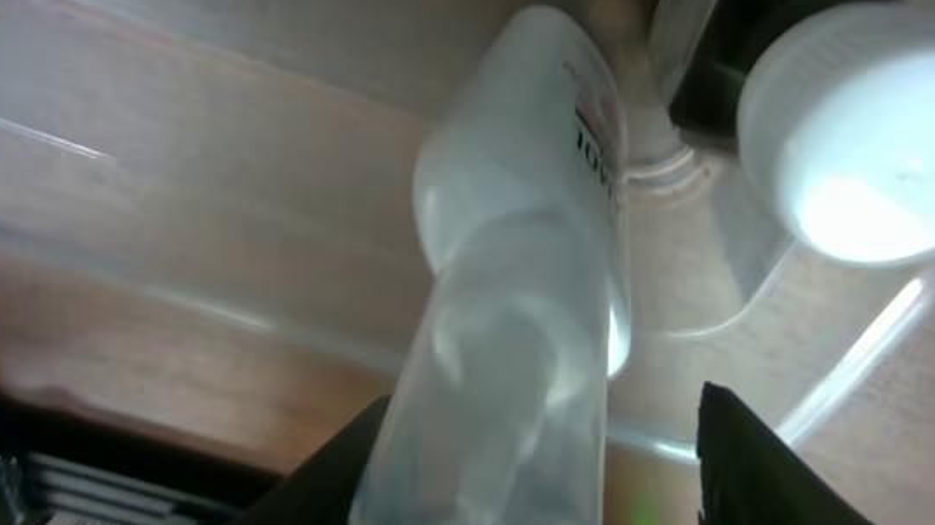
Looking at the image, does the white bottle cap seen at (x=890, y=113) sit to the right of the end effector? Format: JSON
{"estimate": true}
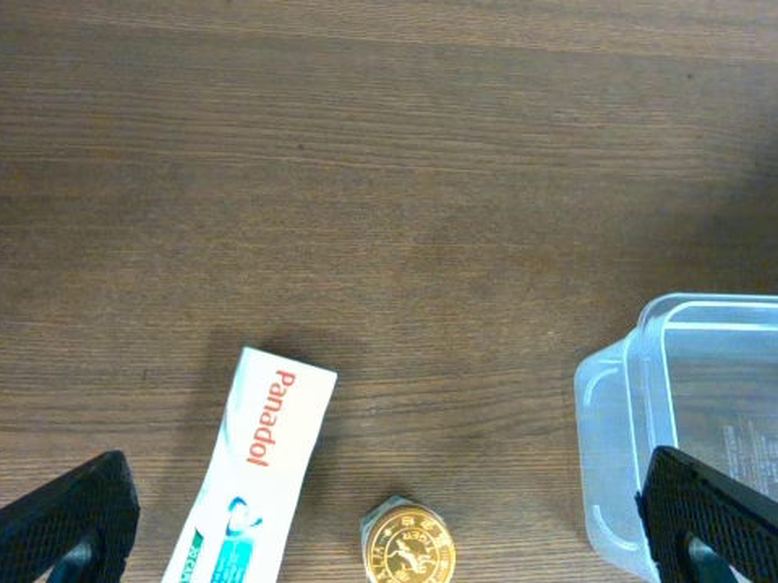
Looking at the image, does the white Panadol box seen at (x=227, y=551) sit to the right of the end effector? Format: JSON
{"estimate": false}
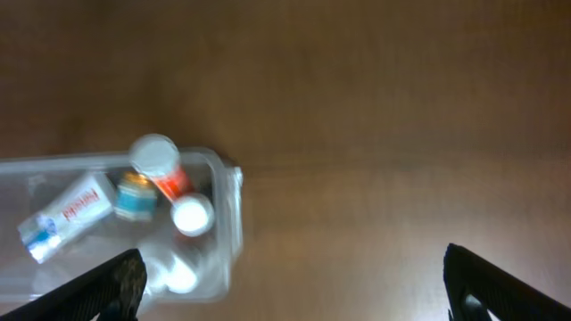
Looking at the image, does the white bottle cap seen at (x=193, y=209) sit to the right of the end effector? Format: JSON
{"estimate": false}
